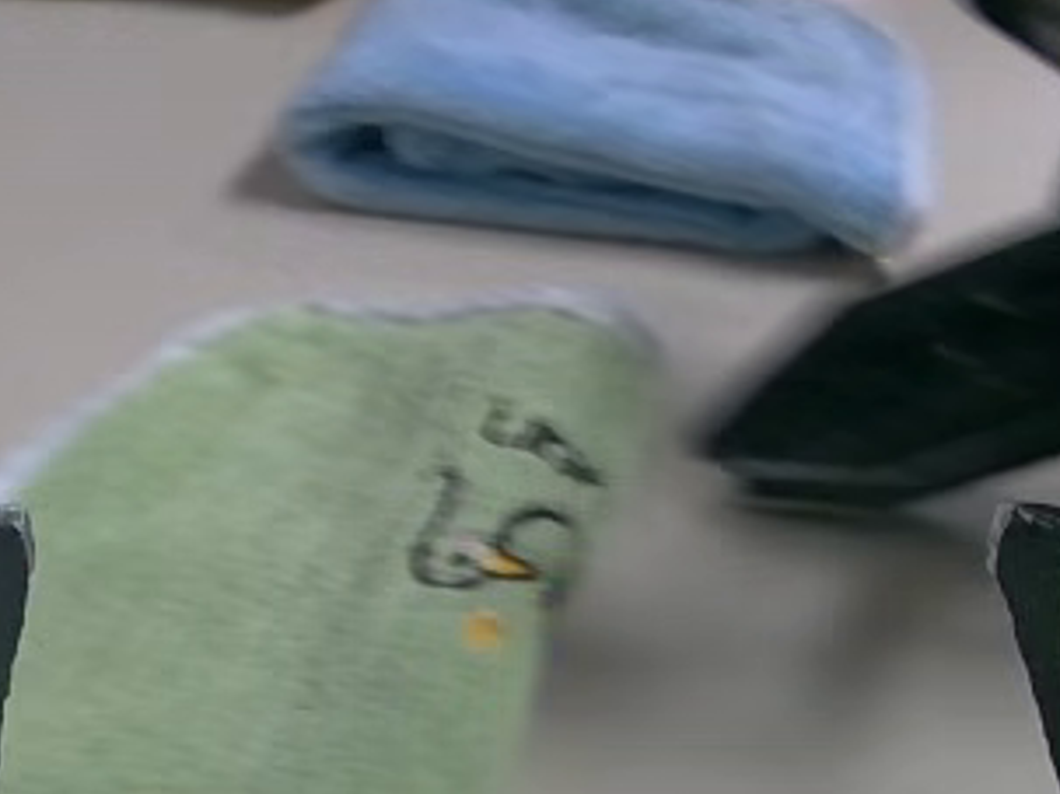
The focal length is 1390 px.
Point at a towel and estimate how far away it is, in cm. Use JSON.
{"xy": [550, 96], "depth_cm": 36.3}
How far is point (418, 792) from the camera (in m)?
0.210
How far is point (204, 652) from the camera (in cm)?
23.6
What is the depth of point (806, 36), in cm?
40.0
